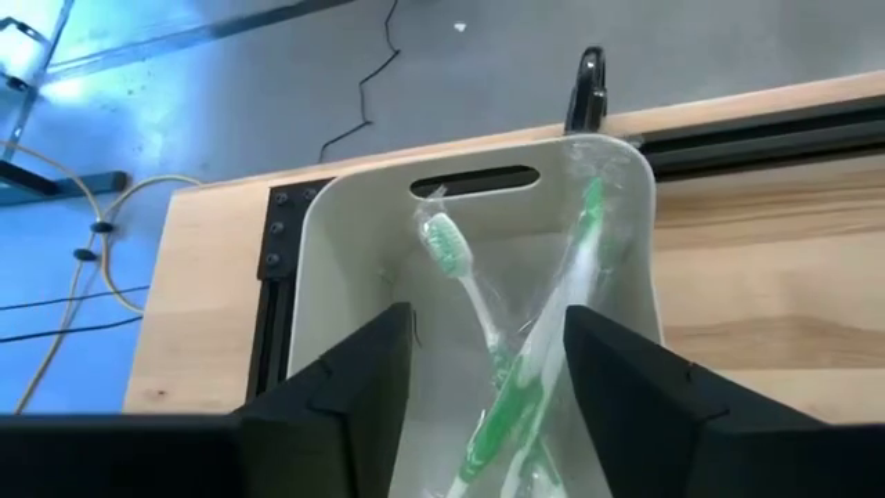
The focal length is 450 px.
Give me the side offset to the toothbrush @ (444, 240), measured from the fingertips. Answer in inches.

Something like 0.4 inches to the left.

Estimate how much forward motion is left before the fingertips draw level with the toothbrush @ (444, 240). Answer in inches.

The toothbrush @ (444, 240): 3.5 inches.

